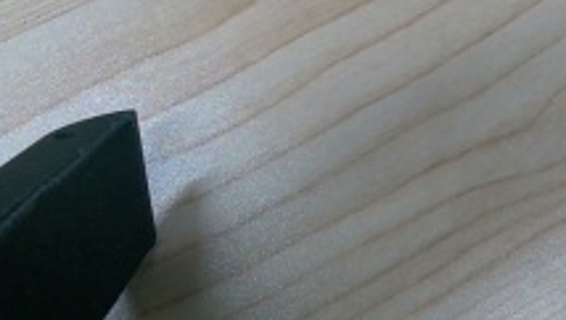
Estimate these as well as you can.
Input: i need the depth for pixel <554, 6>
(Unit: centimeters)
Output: 13.6 cm
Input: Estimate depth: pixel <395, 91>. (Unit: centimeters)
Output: 13.4 cm
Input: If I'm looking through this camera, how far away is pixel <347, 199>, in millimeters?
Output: 131 mm
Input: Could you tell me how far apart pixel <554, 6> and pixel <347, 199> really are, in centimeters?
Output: 7.3 cm
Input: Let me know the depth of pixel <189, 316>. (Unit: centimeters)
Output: 12.0 cm
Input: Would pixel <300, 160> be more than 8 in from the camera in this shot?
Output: no
